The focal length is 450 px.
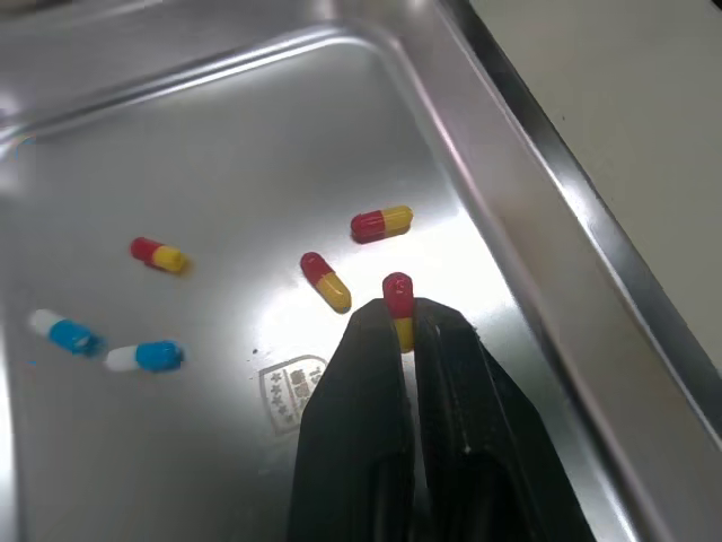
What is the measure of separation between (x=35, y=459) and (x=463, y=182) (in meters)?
0.158

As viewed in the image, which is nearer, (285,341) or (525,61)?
(285,341)

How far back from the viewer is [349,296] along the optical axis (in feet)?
0.452

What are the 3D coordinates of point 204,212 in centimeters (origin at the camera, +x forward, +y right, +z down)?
(15.4, -5.5, -2.1)

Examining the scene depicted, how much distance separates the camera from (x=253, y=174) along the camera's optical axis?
6.25 inches

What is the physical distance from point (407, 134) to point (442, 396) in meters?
0.117

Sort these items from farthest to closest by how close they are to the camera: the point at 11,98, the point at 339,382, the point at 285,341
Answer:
the point at 11,98, the point at 285,341, the point at 339,382

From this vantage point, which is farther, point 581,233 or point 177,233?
point 177,233

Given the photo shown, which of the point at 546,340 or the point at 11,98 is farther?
the point at 11,98

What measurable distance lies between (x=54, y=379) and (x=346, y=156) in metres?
0.120

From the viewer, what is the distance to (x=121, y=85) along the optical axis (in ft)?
0.560

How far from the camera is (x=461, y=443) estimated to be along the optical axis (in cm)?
6.1

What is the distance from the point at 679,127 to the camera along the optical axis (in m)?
0.164

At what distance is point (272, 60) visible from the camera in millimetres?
176

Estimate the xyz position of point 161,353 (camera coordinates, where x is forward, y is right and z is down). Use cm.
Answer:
(13.0, -5.9, 2.4)

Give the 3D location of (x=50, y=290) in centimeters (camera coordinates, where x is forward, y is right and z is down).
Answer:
(14.6, -10.4, 0.6)

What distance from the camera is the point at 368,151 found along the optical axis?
16.0cm

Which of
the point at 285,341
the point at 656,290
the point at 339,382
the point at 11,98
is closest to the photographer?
the point at 339,382

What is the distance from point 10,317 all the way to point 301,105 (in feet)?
0.404

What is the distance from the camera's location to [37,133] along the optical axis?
6.61 inches

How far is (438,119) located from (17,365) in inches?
6.38

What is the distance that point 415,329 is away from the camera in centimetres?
9.4

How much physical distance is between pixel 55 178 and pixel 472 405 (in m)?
0.170
